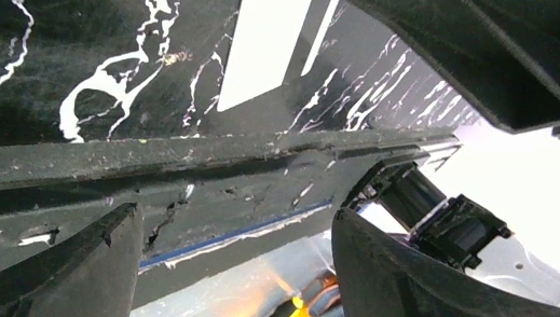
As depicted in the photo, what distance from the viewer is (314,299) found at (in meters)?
0.89

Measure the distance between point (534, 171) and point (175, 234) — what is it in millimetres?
676

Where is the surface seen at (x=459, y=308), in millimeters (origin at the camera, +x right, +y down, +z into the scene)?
(26, 22, 71)

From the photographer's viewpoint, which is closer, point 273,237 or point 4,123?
point 4,123

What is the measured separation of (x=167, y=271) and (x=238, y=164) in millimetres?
86

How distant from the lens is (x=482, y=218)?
51.2cm

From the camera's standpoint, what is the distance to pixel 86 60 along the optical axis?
0.12 m

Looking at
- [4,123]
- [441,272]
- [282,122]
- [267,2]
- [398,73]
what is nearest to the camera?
[441,272]

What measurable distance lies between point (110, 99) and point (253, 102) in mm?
77

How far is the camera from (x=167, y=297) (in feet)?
1.09

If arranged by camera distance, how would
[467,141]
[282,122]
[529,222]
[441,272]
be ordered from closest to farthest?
[441,272]
[282,122]
[529,222]
[467,141]

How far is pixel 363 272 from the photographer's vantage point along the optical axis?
0.11 m

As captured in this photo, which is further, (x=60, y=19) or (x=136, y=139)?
(x=136, y=139)

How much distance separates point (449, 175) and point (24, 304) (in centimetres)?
84.0

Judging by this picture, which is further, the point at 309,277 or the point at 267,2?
the point at 309,277

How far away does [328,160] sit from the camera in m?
0.37

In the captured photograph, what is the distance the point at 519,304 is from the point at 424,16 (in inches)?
3.28

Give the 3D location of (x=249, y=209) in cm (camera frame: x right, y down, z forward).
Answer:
(-2.2, 3.6, 32.5)

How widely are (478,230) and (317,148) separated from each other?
10.18 inches

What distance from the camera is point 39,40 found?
10.8 cm

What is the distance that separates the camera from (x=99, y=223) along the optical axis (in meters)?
0.12

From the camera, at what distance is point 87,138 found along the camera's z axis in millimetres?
147

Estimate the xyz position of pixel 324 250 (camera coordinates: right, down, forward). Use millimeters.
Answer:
(63, 133, 684)
